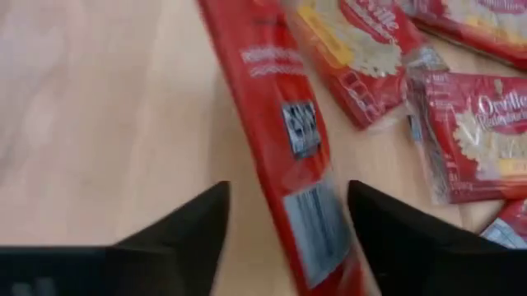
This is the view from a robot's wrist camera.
### What side-to-side motion aligns the claw with the bag @ (x=284, y=123), in mm? A rough figure will do.
4 mm to the left, more or less.

### Guess how far the bag @ (x=284, y=123) is from the lens. Measure in mm. A rough figure will do.
I'd estimate 84 mm.

### wrist view, how much up or down to line the jaws with the bag @ (x=284, y=123), in mm? A rough figure will do.
Offset is 35 mm up.

